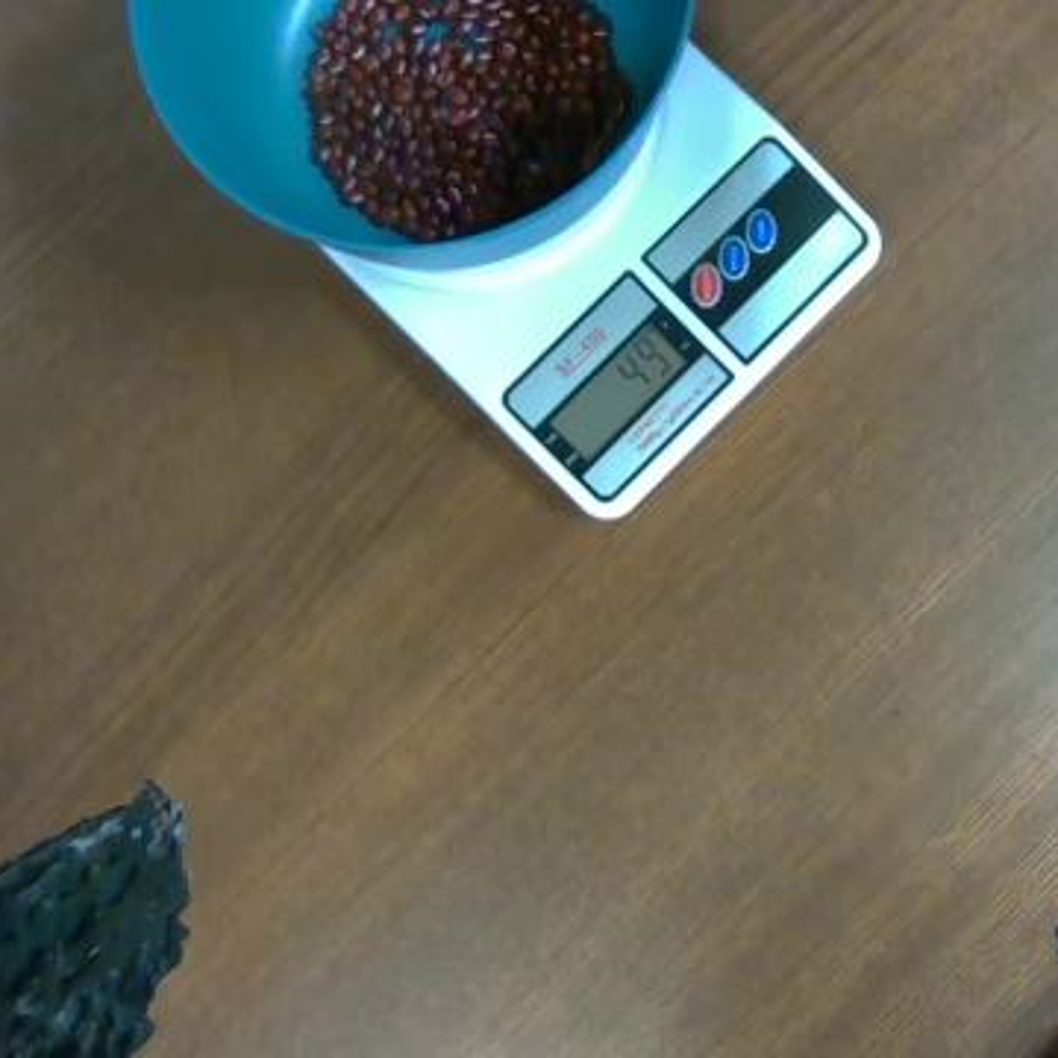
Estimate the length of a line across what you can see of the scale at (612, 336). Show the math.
Real size ~ 15.4 cm
Opposite edges: (467, 393), (758, 102)
Size in the image = sqrt((758 - 467)**2 + (393 - 102)**2) = 412 px
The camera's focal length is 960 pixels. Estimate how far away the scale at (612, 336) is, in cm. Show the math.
Depth = focal length * real size / size in the image = 960 * 15.4 / 412 = 35.9 cm
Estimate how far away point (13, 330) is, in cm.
37.8
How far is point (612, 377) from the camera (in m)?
0.351
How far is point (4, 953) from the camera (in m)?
0.069
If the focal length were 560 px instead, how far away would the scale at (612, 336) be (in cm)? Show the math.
Depth = focal length * real size / size in the image = 560 * 15.4 / 412 = 20.9 cm
